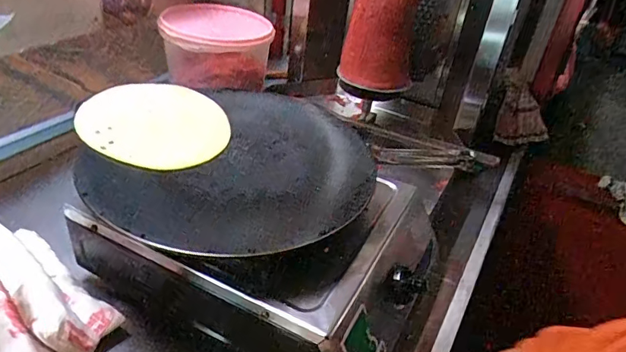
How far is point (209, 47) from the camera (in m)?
0.72
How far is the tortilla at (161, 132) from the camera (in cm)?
56.2
